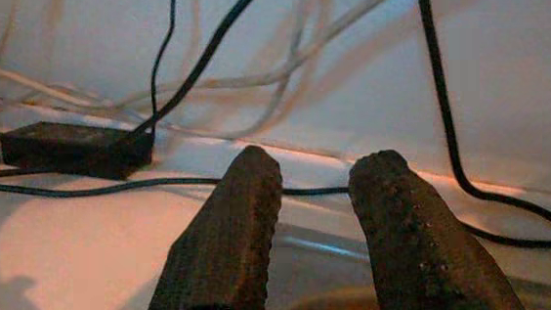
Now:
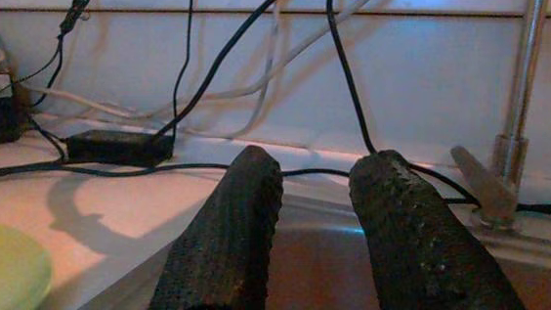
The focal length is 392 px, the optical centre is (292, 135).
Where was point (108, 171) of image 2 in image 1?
[60, 189]
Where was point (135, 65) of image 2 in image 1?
[99, 33]
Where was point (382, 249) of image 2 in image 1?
on the gripper
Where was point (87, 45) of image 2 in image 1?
[31, 3]
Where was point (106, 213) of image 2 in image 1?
[45, 273]
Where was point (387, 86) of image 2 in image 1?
[476, 79]
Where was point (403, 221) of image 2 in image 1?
on the gripper
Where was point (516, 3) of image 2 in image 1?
out of view
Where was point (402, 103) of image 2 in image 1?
[495, 104]
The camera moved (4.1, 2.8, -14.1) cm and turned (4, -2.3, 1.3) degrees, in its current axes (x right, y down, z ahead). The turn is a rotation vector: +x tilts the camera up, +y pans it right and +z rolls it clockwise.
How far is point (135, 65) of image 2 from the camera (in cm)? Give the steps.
In image 1: (99, 33)
Lens distortion: small
With the camera's turn undone = (99, 33) rotated by (-4, 2.3, -1.3) degrees = (119, 67)
Shift in x = 119 - 135 = -16 px
Pixels from centre = 119 - 292 = -173 px
Depth = (focal length × move right - pixels from centre × move ahead) / shift = (392 × 4.1 - (-173) × (-14.1)) / (-16) = (1607.2 - 2439.3) / (-16) = -832.1 / (-16) = 52.0 cm
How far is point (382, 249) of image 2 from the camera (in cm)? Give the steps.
In image 1: it moves with the camera, so can't triangulate
Estimated depth ≈ 7.8 cm
